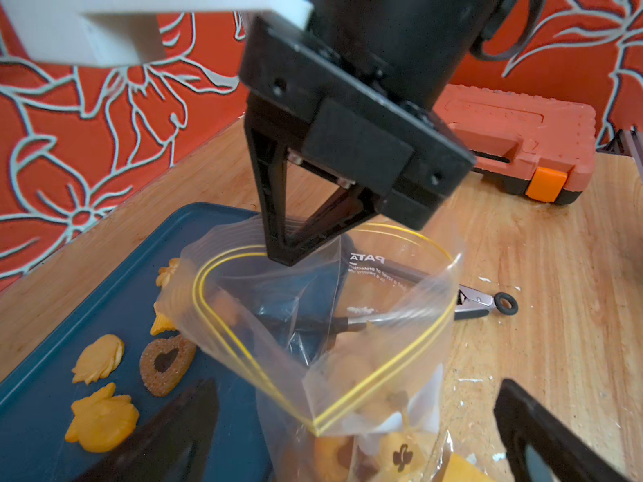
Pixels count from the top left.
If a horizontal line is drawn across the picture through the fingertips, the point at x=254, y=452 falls below it.
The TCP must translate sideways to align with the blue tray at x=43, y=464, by 24.5 centimetres left.
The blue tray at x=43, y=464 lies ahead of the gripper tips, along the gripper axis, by 5.5 centimetres.
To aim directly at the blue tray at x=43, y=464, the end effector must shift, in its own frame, down.
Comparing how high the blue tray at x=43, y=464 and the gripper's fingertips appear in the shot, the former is lower.
